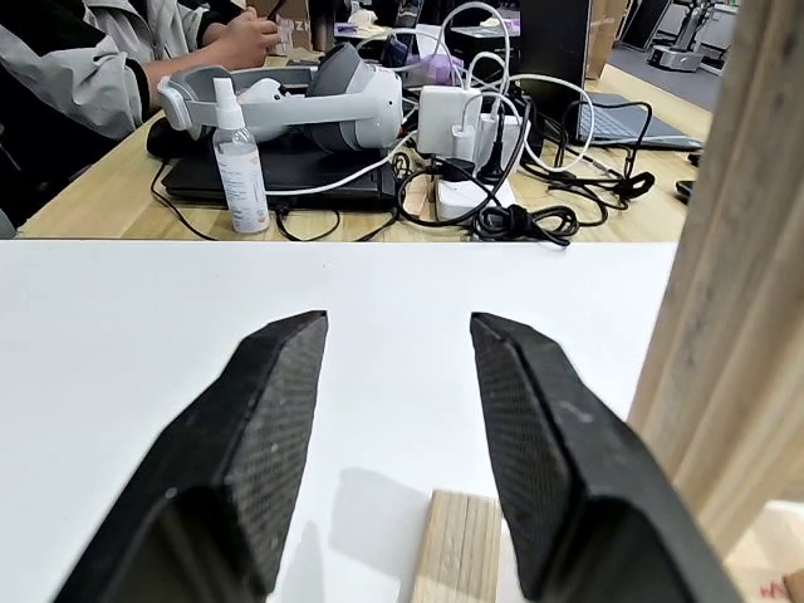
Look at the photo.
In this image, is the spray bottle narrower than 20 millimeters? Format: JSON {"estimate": false}
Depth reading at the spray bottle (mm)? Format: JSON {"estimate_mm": 354}
